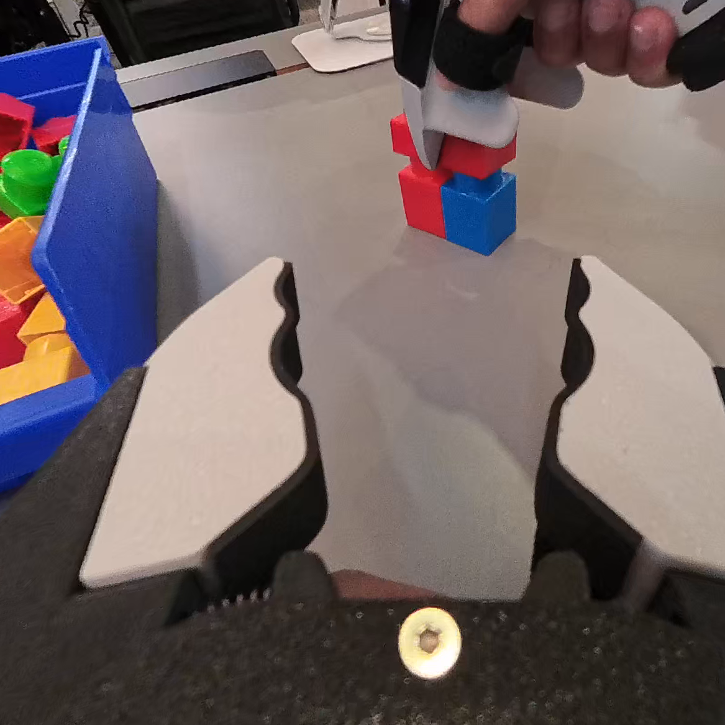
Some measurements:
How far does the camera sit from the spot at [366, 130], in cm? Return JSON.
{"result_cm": 41.1}
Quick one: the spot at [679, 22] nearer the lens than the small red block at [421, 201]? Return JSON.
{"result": true}
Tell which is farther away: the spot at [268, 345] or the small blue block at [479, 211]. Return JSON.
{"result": "small blue block at [479, 211]"}
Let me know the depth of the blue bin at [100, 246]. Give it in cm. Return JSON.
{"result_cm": 22.9}
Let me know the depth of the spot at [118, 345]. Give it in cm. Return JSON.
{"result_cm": 21.9}
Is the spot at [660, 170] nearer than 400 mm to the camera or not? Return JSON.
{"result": true}
